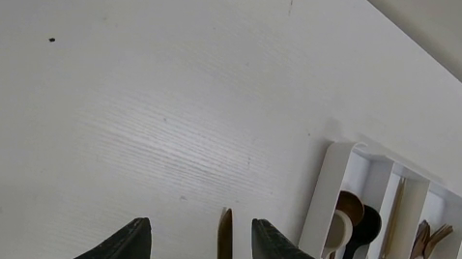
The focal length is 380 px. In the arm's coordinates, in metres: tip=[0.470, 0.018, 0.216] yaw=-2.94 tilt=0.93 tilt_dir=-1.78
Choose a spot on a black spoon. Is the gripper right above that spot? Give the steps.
Black spoon: pixel (366, 232)
Going straight down, the gripper lands at: (95, 191)
Error right in the image ≈ 0.295 m
Error up in the image ≈ -0.057 m
Image right, in the arm's axes = (cos(yaw), sin(yaw)) = (cos(-2.94), sin(-2.94)) = (-0.980, -0.200)
Image up, in the arm's axes = (-sin(yaw), cos(yaw)) = (0.200, -0.980)
Move = error right · image right + error up · image up = 0.295 · (-0.980, -0.200) + (-0.057) · (0.200, -0.980) = (-0.300, -0.003) m
New position = tip + move = (0.470, 0.018) + (-0.300, -0.003) = (0.170, 0.015) m
Length of the move = √((-0.300)² + (-0.003)²) = 0.300 m
Lined up (within 0.02 m)? 0.300 ≥ 0.02, so no
